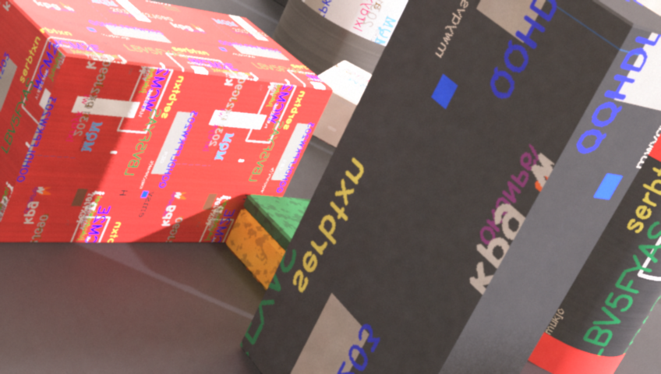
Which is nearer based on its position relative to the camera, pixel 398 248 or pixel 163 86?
pixel 398 248

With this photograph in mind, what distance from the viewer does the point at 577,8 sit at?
14.37 inches

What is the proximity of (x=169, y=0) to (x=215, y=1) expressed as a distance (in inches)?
1.93

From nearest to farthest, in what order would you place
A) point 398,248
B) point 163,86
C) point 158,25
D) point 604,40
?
point 604,40, point 398,248, point 163,86, point 158,25

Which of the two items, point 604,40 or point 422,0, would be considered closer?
point 604,40

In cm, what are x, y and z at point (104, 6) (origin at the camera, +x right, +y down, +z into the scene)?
(-8.5, -6.8, 48.8)

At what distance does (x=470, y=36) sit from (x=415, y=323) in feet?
0.294

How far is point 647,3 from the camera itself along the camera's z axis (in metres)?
3.967

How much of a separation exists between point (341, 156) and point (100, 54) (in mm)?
89

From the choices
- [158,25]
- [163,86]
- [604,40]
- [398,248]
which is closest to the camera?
[604,40]

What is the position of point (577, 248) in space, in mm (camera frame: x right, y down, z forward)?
(75, 19, 395)

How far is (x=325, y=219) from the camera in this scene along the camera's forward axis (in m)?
0.436

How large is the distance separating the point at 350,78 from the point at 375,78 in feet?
0.984

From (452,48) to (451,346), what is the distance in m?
0.091

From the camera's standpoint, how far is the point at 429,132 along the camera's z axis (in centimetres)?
40.4

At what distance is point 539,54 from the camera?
1.226 feet

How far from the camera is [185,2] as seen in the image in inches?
32.17

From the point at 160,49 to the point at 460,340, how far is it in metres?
0.163

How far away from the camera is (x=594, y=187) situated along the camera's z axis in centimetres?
38.2

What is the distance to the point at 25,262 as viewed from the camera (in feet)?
1.481

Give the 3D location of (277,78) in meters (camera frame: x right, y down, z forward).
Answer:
(-0.021, -0.042, 0.502)

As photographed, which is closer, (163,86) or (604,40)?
(604,40)

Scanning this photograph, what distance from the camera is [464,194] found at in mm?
390
